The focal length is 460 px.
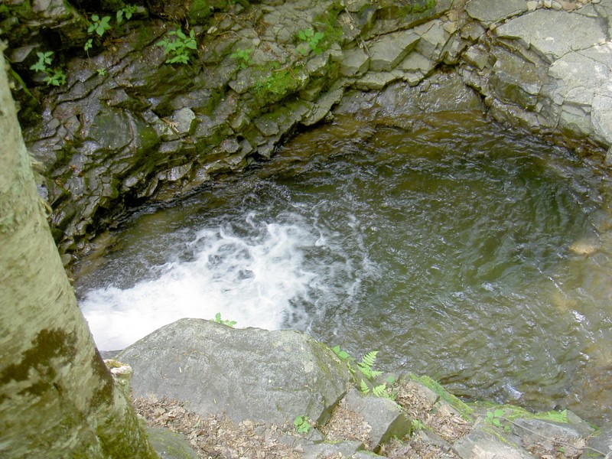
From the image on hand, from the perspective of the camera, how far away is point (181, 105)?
7.36 meters

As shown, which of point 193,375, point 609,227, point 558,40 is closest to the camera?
point 193,375

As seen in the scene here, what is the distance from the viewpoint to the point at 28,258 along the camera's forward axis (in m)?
1.15

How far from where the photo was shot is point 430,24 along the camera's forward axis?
27.2 feet

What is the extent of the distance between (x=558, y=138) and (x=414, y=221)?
290 centimetres

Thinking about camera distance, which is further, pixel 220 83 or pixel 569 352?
pixel 220 83

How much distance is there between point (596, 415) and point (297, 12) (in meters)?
7.17

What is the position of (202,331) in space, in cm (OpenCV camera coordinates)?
(-84, 83, 375)

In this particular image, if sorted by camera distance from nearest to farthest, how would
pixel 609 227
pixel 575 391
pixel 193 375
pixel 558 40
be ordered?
pixel 193 375, pixel 575 391, pixel 609 227, pixel 558 40

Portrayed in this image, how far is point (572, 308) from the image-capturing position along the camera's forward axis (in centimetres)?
528

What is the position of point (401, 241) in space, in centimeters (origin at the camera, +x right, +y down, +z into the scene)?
(129, 16, 629)

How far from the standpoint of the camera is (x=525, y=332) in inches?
203

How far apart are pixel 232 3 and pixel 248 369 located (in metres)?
6.39

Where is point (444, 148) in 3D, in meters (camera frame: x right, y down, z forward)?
(2.28, -1.34, 7.61)

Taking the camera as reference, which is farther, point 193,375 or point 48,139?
point 48,139

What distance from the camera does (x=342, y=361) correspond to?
3.75 m

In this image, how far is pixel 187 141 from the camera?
24.1 feet

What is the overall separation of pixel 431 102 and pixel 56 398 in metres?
8.11

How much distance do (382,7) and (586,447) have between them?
7.27 meters

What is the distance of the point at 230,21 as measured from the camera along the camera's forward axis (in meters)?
7.58

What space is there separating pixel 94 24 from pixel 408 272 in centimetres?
563

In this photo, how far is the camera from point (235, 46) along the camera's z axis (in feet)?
24.6
